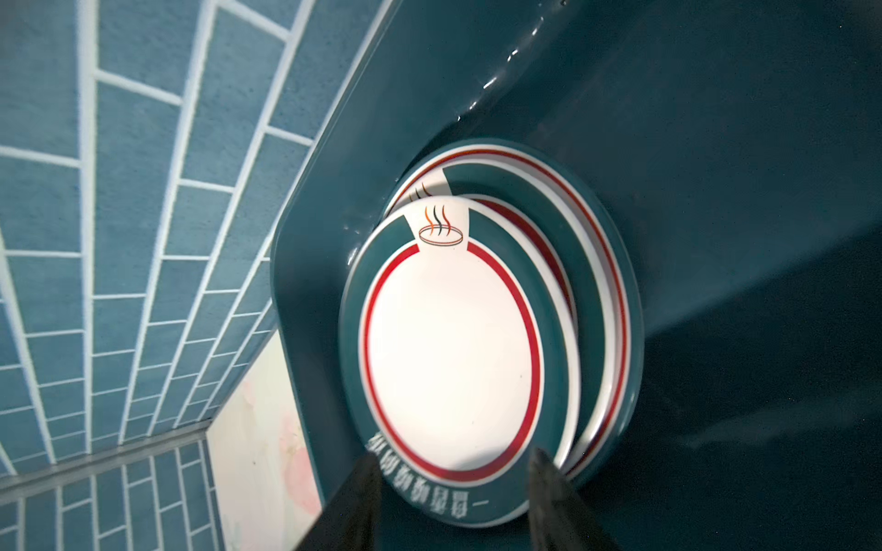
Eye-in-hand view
Operator: sideways offset the teal-banded plate at (460, 351) vs gripper
Measure in cm.
Robot: 1.0 right
Operator: Distance the end effector must still advance to come level with the teal-banded plate at (460, 351) in cm? Leave out the unit.
Robot: 9.0
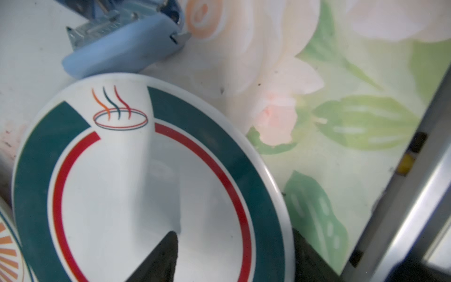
Operator: sideways offset the teal-banded plate at (135, 165) vs gripper
Measure in cm.
Robot: 5.4 left
Operator: Distance the end effector must still advance to come level with the teal-banded plate at (135, 165) in cm? Leave out the unit.
Robot: 1.8
